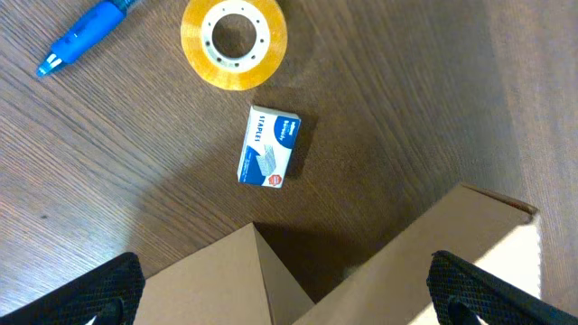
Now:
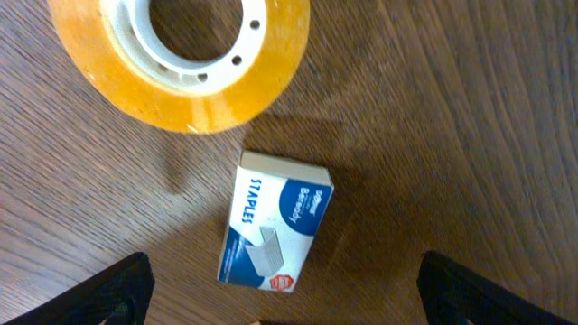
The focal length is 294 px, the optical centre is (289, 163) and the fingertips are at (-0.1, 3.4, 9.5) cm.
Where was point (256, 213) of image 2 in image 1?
[262, 135]
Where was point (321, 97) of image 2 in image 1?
[291, 76]
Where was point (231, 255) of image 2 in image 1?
[248, 162]
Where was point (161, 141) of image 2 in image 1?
[209, 101]
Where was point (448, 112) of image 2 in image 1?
[355, 83]
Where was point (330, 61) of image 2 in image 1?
[295, 58]
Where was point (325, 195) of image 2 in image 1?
[296, 124]
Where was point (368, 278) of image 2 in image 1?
[324, 188]
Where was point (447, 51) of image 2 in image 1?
[351, 52]
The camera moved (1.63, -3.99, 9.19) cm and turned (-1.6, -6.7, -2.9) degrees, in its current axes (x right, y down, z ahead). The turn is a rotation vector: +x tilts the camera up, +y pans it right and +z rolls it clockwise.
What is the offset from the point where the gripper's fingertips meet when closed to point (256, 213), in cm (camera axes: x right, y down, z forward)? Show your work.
Same point in image 1: (262, 135)
Lens distortion: small
Corrected for the turn = (262, 135) rotated by (1.6, 6.7, 2.9) degrees = (298, 126)
Parallax in y = 126 - 213 = -87 px
Pixels from centre = 126 - 163 = -37 px
Depth = (focal length * move down - pixels from centre * move ahead) / parallax = (294 * (-3.99) - (-37) * 9.19) / (-87) = (-1173.06 - (-340.03)) / (-87) = -833.03 / (-87) = 9.6 cm
Right of the camera = (x - centre x) * depth / focal length = (256 - 289) * 9.6 / 294 = -1.1 cm
Down from the camera = (y - centre y) * depth / focal length = (213 - 163) * 9.6 / 294 = 1.6 cm
Offset = (right, down, depth) - fingertips = (-1.1, 1.6, 9.6) - (-0.1, 3.4, 9.5) = (-1.0, -1.8, 0.1) cm
Between the fingers? maybe
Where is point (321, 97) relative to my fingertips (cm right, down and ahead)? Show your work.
Same point in image 1: (291, 76)
Lens distortion: small
Corrected for the turn = (291, 76) rotated by (1.6, 6.7, 2.9) degrees = (330, 67)
Parallax in y = 67 - 97 = -30 px
Pixels from centre = 67 - 163 = -96 px
Depth = (focal length * move down - pixels from centre * move ahead) / parallax = (294 * (-3.99) - (-96) * 9.19) / (-30) = (-1173.06 - (-882.24)) / (-30) = -290.82 / (-30) = 9.7 cm
Right of the camera = (x - centre x) * depth / focal length = (321 - 289) * 9.7 / 294 = 1.1 cm
Down from the camera = (y - centre y) * depth / focal length = (97 - 163) * 9.7 / 294 = -2.2 cm
Offset = (right, down, depth) - fingertips = (1.1, -2.2, 9.7) - (-0.1, 3.4, 9.5) = (1.2, -5.6, 0.2) cm
Between the fingers? no
